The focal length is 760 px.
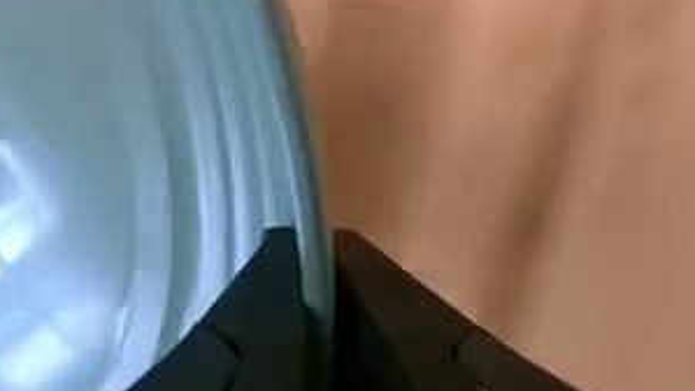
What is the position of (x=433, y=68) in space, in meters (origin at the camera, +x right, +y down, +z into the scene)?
(0.021, -0.032, 0.189)

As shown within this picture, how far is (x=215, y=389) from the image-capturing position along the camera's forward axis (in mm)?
63

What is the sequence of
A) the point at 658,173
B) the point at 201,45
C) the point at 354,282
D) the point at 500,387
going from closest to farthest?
1. the point at 500,387
2. the point at 354,282
3. the point at 201,45
4. the point at 658,173

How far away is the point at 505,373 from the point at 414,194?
123 mm

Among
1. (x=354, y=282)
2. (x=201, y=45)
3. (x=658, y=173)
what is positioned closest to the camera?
(x=354, y=282)

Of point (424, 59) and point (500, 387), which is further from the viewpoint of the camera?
point (424, 59)

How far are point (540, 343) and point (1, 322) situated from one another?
4.89 inches

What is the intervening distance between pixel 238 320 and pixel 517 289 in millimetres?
126

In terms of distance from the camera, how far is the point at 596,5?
18.5 centimetres

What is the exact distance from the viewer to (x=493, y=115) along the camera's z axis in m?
0.19

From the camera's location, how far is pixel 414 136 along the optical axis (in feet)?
0.62

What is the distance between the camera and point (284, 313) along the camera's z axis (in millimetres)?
79

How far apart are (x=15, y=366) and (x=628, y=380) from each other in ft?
0.46

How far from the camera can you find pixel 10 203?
12.7 centimetres

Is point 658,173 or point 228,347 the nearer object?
point 228,347

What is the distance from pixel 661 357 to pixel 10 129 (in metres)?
0.16

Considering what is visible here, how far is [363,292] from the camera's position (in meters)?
0.09

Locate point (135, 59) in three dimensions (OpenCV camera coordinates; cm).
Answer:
(-3.3, -2.1, 11.4)

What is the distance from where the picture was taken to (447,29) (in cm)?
18.8

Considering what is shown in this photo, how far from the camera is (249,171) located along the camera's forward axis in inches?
4.37

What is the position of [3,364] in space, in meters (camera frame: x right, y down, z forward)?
(-0.063, 0.031, 0.134)

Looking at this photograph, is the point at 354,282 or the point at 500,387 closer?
the point at 500,387

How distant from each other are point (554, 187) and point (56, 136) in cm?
11.9
